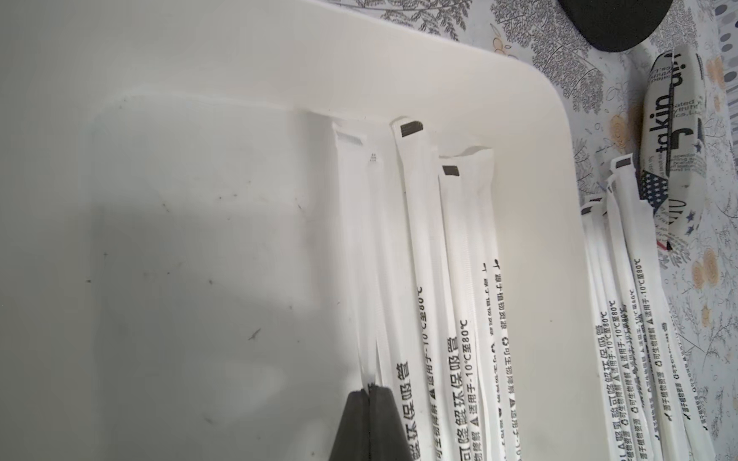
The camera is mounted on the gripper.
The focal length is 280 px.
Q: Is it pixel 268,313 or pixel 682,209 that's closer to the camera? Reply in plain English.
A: It's pixel 268,313.
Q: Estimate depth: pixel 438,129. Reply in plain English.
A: I'd estimate 5.5 inches.
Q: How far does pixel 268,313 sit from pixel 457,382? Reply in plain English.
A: About 3.4 inches apart.
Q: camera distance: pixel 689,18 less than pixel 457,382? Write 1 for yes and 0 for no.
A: 0
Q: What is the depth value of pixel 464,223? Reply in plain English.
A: It's 5.5 inches away.
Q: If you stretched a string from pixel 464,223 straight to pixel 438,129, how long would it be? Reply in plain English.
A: About 1.8 inches apart.
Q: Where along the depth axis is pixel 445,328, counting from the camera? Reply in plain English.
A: Roughly 5.0 inches from the viewpoint.
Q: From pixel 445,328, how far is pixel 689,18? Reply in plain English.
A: They're about 19.6 inches apart.
